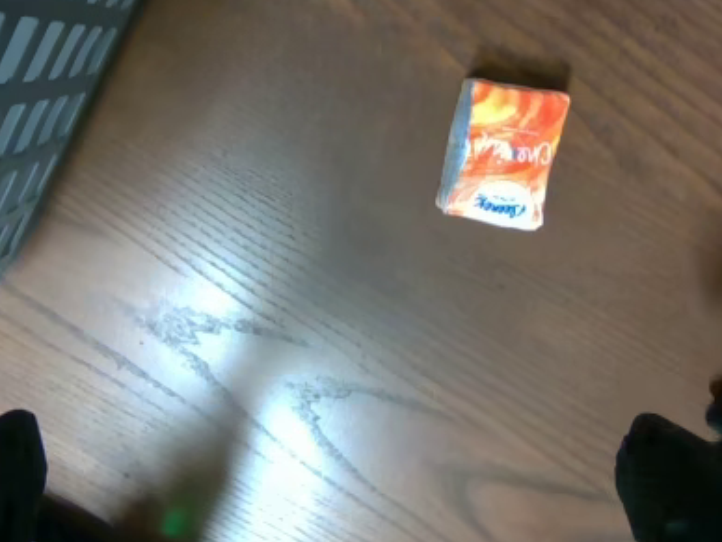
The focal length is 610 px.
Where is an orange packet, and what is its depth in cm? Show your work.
Location: (510, 118)
Edges: (486, 223), (517, 86)
Span in the image = sqrt((517 - 486)**2 + (223 - 86)**2) = 140 px
True span ~ 7.4 cm
Depth = focal length * true span / span in the image = 610 * 7.4 / 140 = 32.2 cm
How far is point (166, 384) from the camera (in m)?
0.394
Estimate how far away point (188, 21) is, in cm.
34.2
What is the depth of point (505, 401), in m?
0.379
